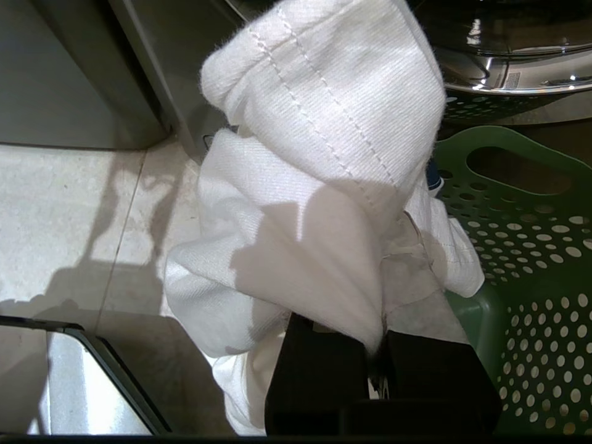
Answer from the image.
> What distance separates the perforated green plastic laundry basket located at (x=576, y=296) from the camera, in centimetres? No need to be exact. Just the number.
47
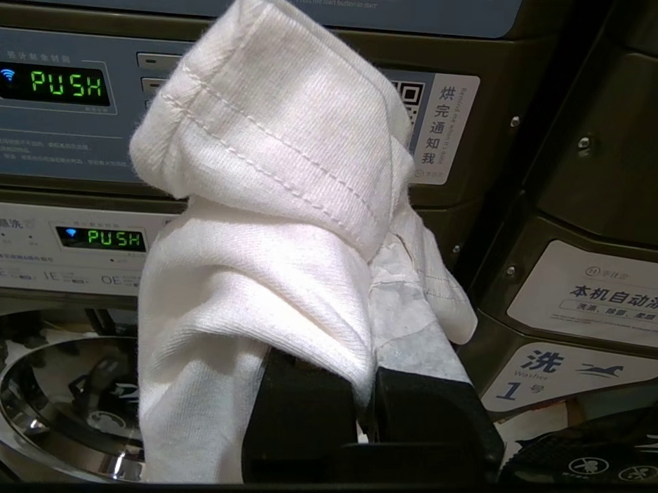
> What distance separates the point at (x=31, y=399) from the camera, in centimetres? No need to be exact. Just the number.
58
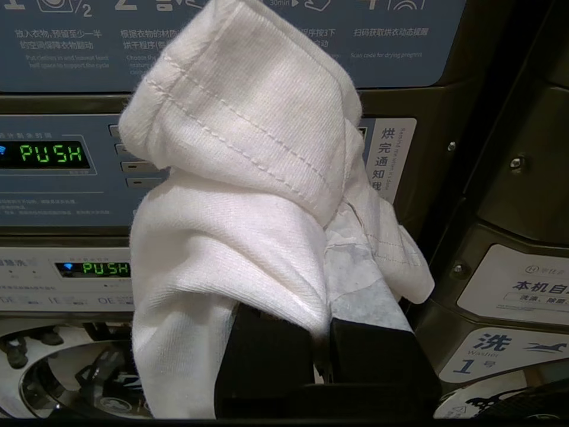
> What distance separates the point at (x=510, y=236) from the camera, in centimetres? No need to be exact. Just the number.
35
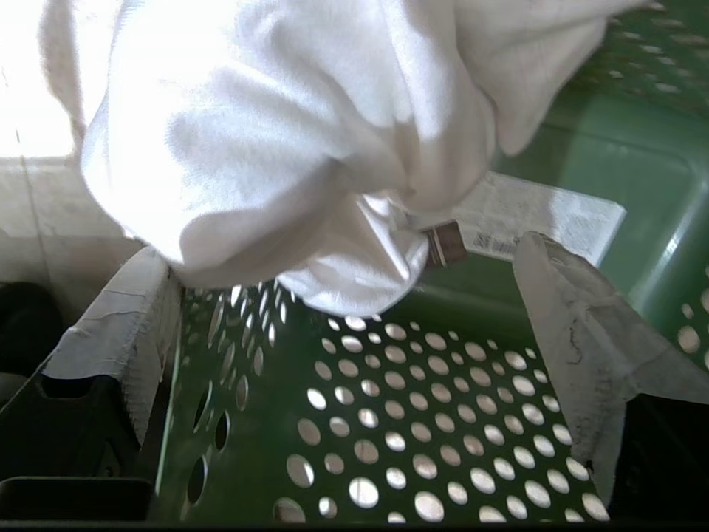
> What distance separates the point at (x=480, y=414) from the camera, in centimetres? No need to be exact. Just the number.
35
